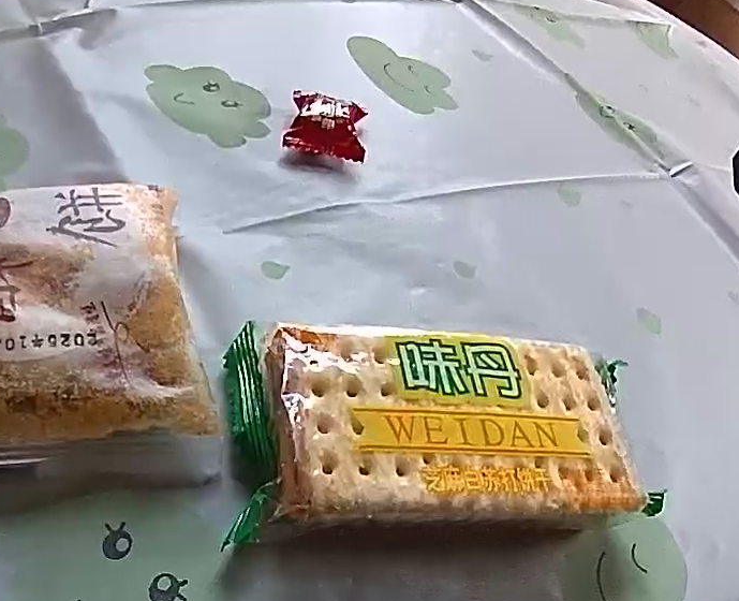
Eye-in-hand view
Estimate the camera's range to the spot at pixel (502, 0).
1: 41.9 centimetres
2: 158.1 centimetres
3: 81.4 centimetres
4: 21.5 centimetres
1
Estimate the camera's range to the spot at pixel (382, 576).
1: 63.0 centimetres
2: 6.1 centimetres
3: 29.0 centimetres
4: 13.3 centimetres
4
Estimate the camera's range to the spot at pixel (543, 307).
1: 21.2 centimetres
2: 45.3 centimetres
1
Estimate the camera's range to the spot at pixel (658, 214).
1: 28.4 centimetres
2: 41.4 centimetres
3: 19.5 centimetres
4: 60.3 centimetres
1
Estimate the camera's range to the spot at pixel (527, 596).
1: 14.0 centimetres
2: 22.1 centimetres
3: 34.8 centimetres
1
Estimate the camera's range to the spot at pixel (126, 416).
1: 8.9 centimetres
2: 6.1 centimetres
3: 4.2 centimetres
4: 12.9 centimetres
4
